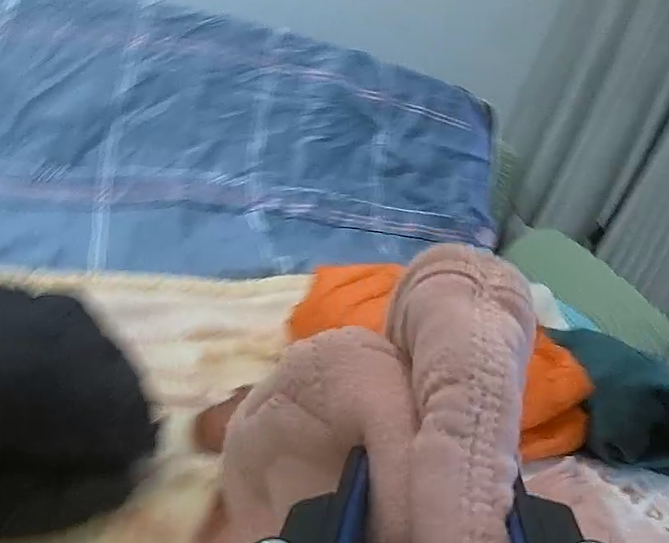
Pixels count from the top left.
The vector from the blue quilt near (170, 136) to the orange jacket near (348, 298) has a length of 58 centimeters.
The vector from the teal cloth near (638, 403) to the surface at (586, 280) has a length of 78 centimeters.
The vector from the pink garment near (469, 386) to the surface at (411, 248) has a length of 107 centimeters.
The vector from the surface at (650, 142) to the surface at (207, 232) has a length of 120 centimeters.
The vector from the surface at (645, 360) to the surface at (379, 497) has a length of 54 centimeters.
